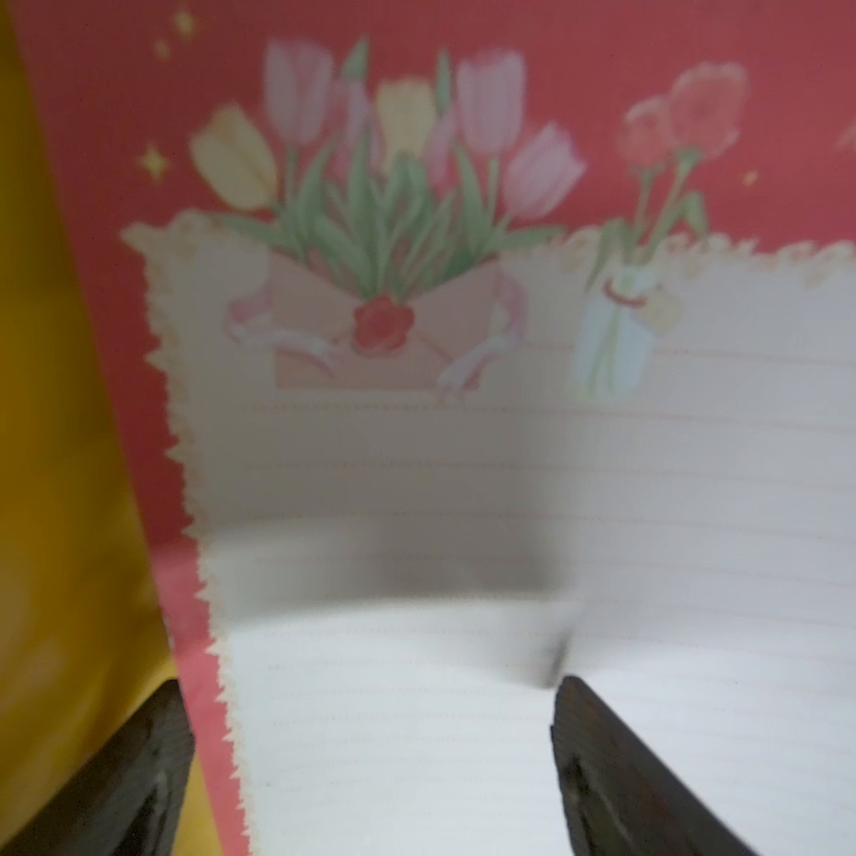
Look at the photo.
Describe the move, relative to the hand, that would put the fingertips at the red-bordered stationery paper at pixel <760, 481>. The red-bordered stationery paper at pixel <760, 481> is 5.9 centimetres to the right, 4.8 centimetres up and 0.2 centimetres back.
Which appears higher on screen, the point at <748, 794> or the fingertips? In the photo, the fingertips appear higher than the point at <748, 794>.
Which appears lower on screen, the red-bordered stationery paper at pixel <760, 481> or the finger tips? The finger tips are lower in the 2D image.
